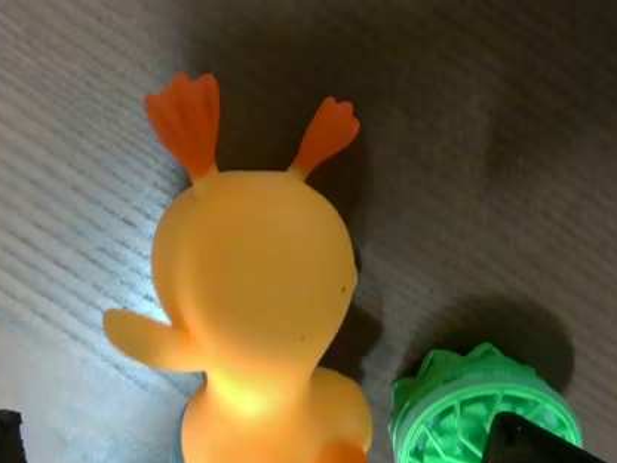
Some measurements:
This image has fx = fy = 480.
Q1. Need the left-right offset of the orange rubber duck wrt the fingertips. Tell me briefly.
A1. 2 mm right or so.

Q2. What forward distance along the approach axis separates the fingertips from the orange rubber duck? Tell me briefly.
A2. Close to 24 mm.

Q3. Gripper vs the orange rubber duck in the camera picture: move up or move down to point straight at it? Answer in a sentence.
A3. Go up to aim at the orange rubber duck.

